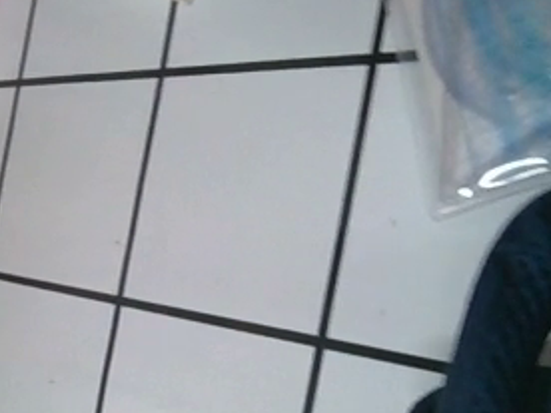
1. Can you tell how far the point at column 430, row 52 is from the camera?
That's 27.7 centimetres.
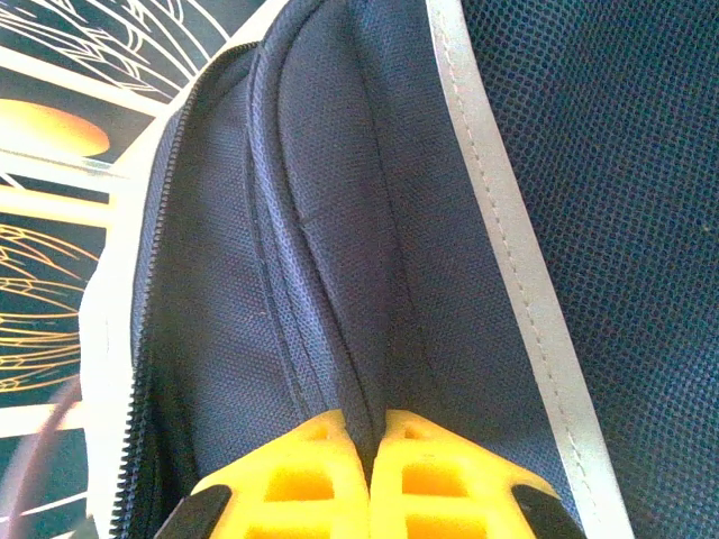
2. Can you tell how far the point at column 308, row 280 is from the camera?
That's 8.3 centimetres.
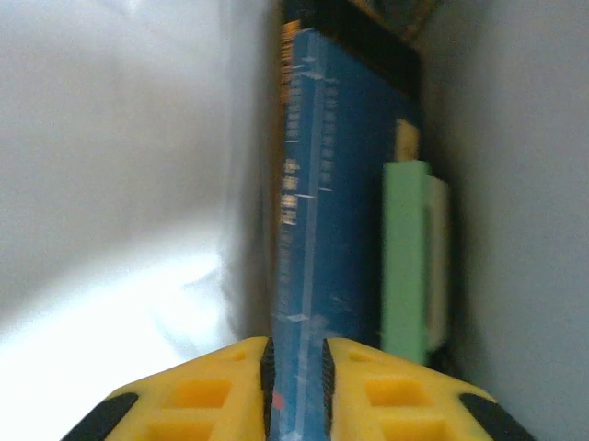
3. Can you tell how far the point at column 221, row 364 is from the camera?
That's 7.4 centimetres.
